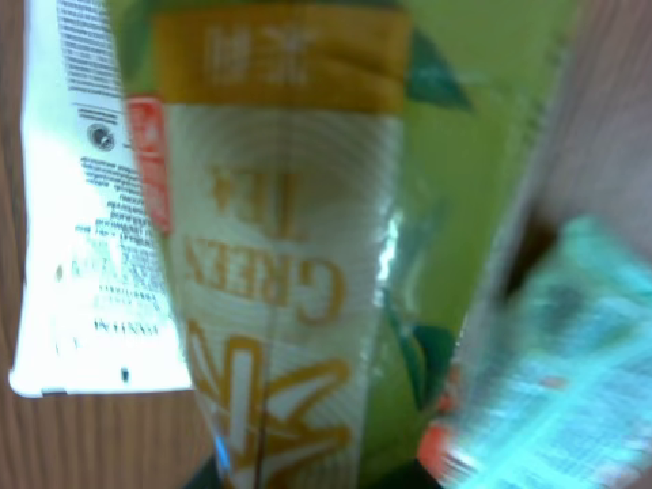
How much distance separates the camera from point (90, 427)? 201 mm
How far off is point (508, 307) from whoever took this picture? 162 mm
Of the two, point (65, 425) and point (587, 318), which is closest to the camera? Point (587, 318)
